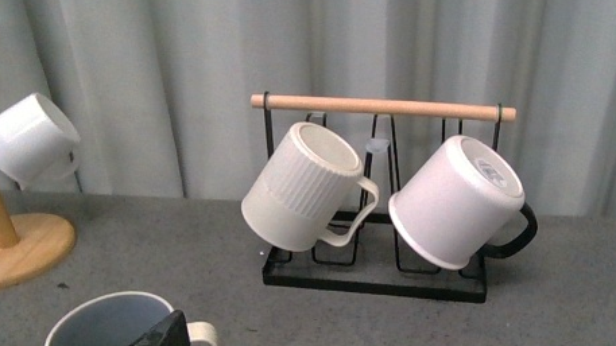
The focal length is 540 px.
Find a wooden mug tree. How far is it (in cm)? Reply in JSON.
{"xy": [11, 251], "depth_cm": 58.7}
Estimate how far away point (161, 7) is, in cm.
60.1
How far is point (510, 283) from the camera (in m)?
0.56
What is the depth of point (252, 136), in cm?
65.4
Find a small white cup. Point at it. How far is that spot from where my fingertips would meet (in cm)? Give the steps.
Where the fingertips would meet: pixel (397, 324), depth ~ 10.0 cm
Small white cup: pixel (28, 140), depth ~ 51.9 cm
Forward = object depth - fingertip depth = 51.9 - 10.0 = 41.9 cm
Right of the fingertips ~ -32.6 cm
Down from the fingertips ~ -8.5 cm
Straight-line distance = sqrt(forward**2 + right**2 + down**2) = sqrt(41.9**2 + (-32.6)**2 + (-8.5)**2) = 53.8 cm
